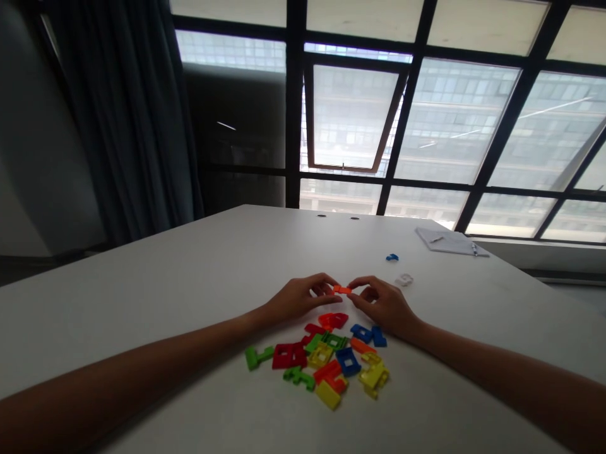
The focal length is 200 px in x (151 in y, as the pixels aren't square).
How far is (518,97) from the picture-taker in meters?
1.128

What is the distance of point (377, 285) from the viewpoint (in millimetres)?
320

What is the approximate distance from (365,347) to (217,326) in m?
0.220

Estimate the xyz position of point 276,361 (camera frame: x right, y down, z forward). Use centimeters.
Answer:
(-3.2, 24.4, 28.0)

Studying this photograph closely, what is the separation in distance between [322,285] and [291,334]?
0.371 feet

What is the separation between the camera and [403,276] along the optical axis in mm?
473

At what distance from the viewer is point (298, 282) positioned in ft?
1.162

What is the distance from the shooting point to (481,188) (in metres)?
1.373

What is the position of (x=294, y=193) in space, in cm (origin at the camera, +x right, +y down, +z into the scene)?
(-4.9, -37.7, 172.9)

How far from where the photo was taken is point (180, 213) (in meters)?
1.849

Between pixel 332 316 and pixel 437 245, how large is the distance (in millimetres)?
594

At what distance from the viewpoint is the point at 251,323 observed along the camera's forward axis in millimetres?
321

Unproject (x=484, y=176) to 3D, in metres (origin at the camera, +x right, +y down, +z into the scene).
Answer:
(1.502, -0.562, 1.366)

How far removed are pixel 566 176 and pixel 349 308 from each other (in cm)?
262.9

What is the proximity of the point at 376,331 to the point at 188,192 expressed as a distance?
194.2 centimetres

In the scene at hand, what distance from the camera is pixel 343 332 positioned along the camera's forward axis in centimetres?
31.5

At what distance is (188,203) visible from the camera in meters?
1.890
